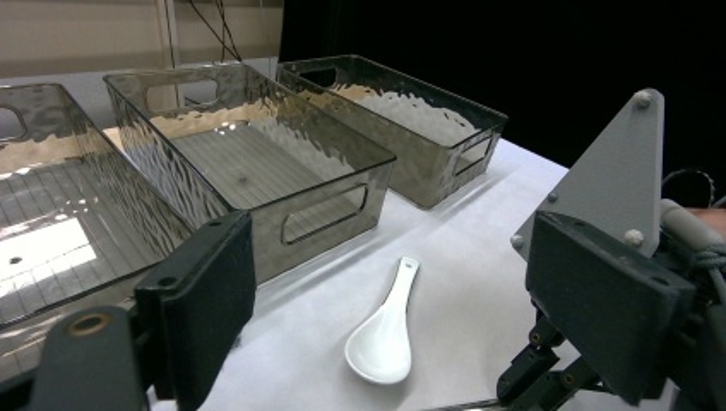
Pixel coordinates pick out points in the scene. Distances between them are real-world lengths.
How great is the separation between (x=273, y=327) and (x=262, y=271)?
0.138 ft

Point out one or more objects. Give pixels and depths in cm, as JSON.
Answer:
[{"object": "white ceramic spoon", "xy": [382, 341], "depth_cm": 25.6}]

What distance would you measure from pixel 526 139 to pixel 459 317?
3.310 feet

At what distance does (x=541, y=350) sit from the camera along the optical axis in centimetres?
22.2

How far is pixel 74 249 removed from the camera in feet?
0.900

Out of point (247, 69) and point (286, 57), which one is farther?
point (286, 57)

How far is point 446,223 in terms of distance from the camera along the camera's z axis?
38.4 cm

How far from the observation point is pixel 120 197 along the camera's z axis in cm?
29.9

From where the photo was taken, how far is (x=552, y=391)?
8.18 inches

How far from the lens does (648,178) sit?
136 mm

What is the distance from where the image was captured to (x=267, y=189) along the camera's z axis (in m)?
0.376

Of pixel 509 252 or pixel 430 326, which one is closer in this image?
pixel 430 326

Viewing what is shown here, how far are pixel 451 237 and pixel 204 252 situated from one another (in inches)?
12.56

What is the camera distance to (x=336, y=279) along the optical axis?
0.977ft

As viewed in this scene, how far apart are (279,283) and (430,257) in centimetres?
13.7

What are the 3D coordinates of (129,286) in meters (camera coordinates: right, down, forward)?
(-0.114, 0.039, 0.179)

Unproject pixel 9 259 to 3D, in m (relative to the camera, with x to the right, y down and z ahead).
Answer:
(-0.247, 0.037, 0.258)

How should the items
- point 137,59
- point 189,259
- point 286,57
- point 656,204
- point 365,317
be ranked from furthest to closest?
1. point 286,57
2. point 137,59
3. point 365,317
4. point 656,204
5. point 189,259
